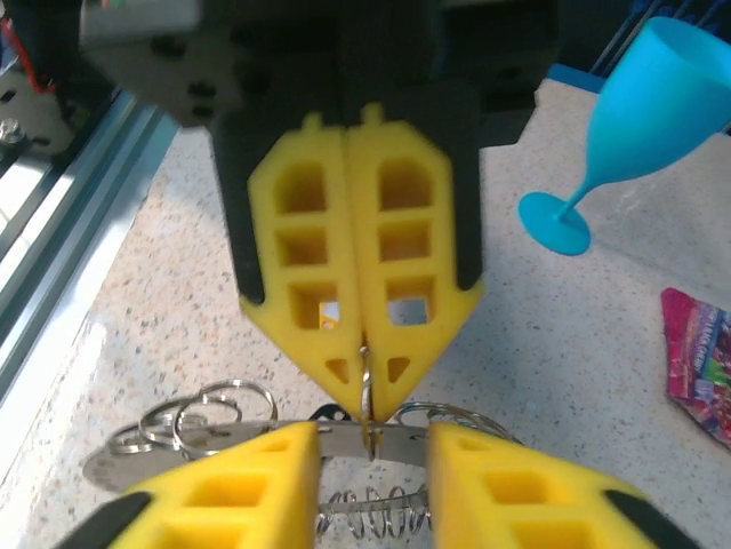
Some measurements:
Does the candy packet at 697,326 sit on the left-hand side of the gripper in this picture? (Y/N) N
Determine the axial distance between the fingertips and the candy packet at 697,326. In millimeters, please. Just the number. 229
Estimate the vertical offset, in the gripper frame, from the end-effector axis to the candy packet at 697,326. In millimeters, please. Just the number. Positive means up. -115
